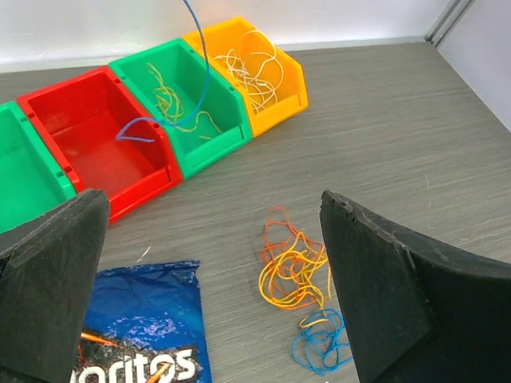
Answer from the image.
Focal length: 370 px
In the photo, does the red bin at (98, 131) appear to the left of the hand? yes
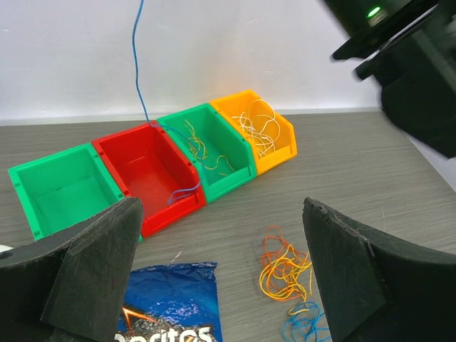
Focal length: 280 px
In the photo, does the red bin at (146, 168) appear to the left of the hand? yes
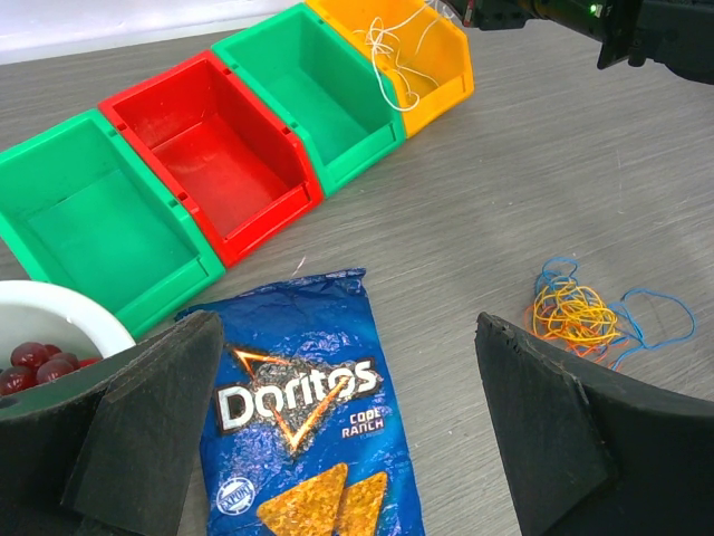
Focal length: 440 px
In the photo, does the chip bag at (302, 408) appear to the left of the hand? yes
